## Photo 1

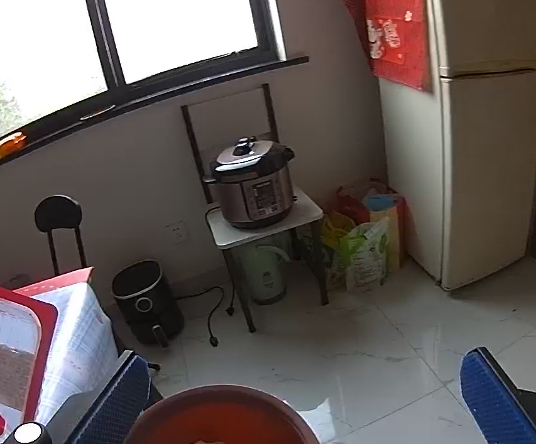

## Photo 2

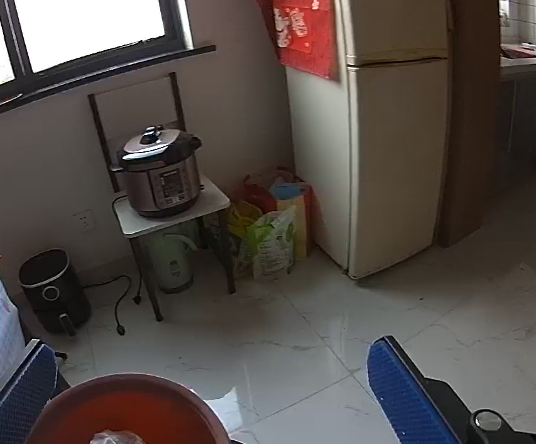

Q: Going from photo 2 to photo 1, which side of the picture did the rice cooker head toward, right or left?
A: right
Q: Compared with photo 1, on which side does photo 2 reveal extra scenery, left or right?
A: right
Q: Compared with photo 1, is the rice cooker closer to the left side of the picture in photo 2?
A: yes
